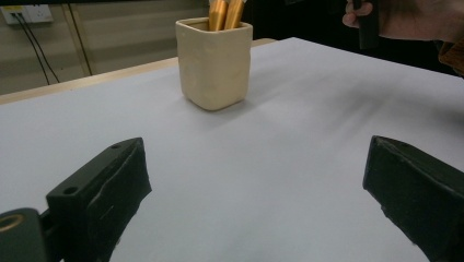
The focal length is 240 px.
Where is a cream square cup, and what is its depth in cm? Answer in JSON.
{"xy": [215, 61], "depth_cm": 28.7}
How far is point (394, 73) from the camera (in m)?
0.49
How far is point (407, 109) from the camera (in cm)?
36.5
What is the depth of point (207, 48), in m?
0.28
